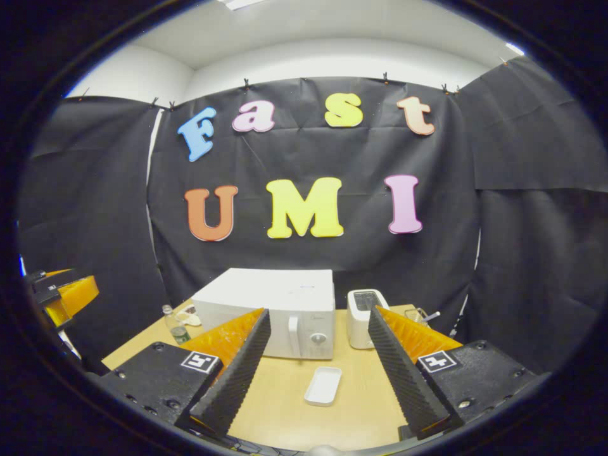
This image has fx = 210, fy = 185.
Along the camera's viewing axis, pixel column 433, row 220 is 84 cm out.
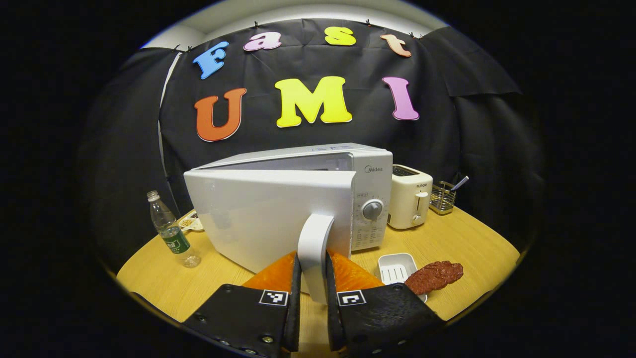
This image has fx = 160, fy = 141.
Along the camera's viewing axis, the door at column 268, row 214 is 15 cm out.
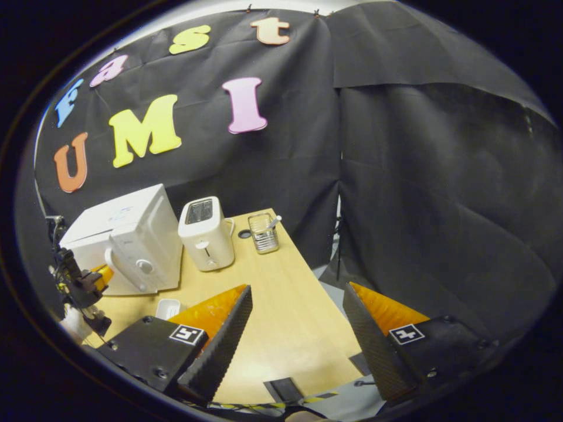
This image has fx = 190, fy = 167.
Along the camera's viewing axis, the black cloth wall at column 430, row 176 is 45 cm out.
